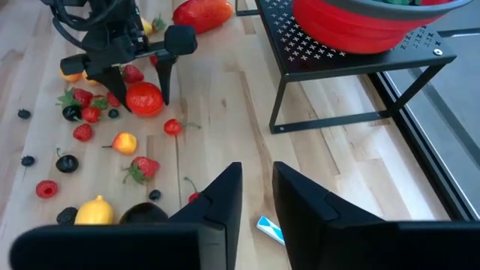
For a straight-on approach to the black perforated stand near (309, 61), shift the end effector 7.0 centimeters right and 3.7 centimeters up.
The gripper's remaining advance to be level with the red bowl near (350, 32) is 16.3 centimeters.
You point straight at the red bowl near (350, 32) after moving 10.0 centimeters right and 6.6 centimeters up.
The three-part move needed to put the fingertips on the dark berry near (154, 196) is 12.1 centimeters left, 13.3 centimeters down and 17.6 centimeters forward.
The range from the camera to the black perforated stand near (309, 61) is 27.5 centimeters.
